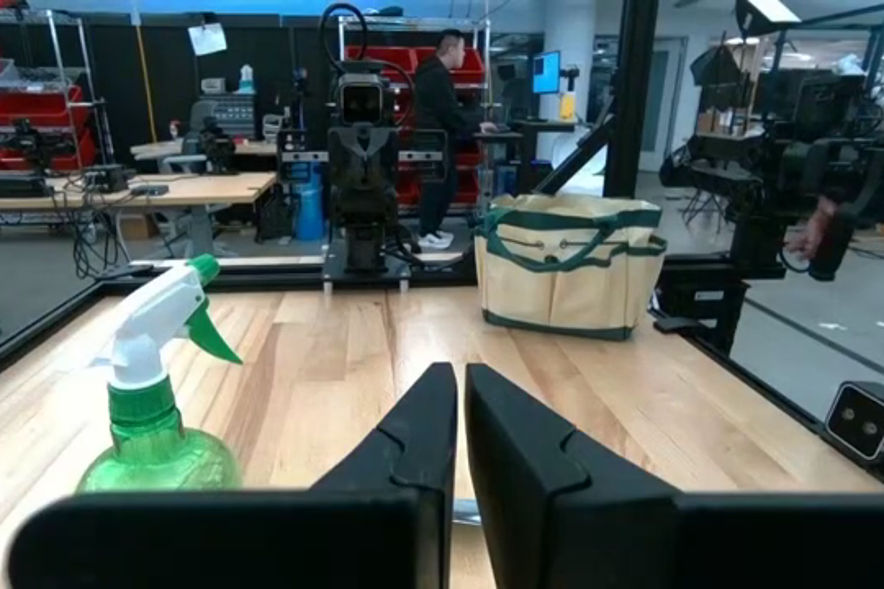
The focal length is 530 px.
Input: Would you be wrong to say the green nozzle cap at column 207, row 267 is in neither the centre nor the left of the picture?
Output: Yes.
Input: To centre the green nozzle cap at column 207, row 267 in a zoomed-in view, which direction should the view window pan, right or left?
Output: Left.
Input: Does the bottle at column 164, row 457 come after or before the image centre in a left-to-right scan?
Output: Before.
